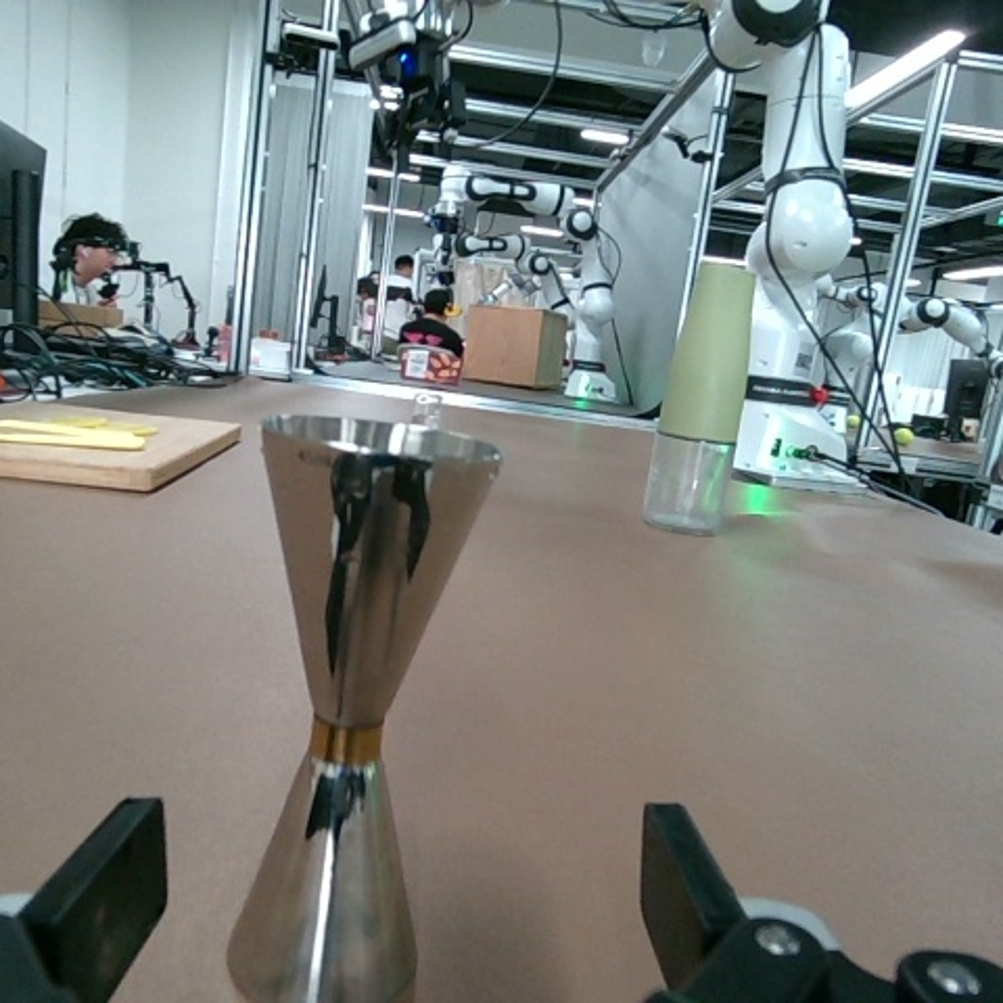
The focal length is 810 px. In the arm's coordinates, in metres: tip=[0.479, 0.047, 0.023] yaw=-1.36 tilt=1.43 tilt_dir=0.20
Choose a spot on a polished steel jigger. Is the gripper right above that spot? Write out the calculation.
Polished steel jigger: pixel (379, 500)
Spot straight below the gripper: (407, 816)
Offset right in the picture ≈ -0.011 m
Offset up in the picture ≈ -0.009 m (measured in the arm's xy plane; from this camera angle, the point appears above the landing spot)
Picture right, in the arm's axes = (cos(yaw), sin(yaw)) = (cos(-1.36), sin(-1.36)) = (0.209, -0.978)
Picture up, in the arm's axes = (-sin(yaw), cos(yaw)) = (0.978, 0.209)
Move = offset right × picture right + offset up × picture up = -0.011 × (0.209, -0.978) + (-0.009) × (0.978, 0.209) = (-0.011, 0.009) m
Goal = tip + move = (0.479, 0.047) + (-0.011, 0.009) = (0.468, 0.056) m
Distance to move = √((-0.011)² + 0.009²) = 0.014 m
Lined up (within 0.02 m)? 0.014 < 0.02, so yes
